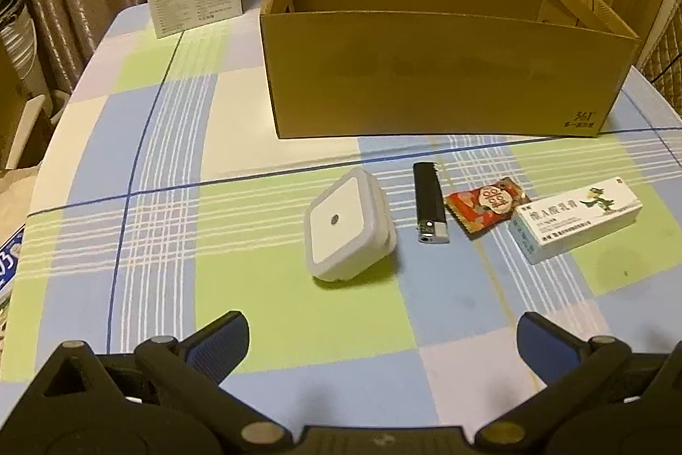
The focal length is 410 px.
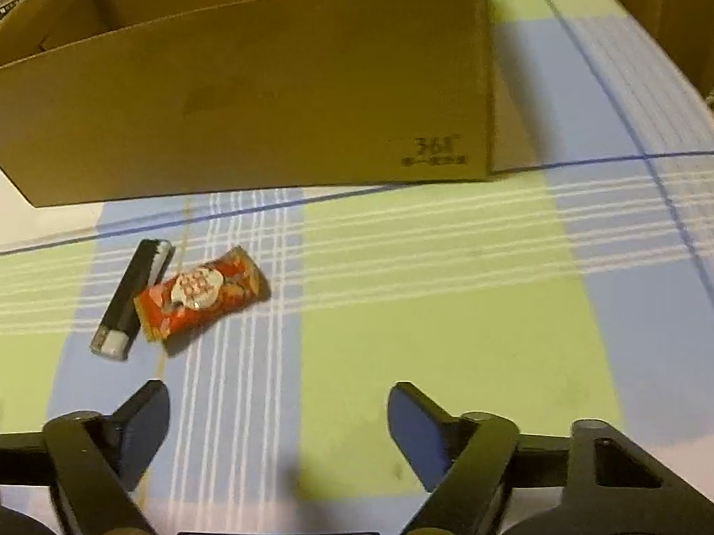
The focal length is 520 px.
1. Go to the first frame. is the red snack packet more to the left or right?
right
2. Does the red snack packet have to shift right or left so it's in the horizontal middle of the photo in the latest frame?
right
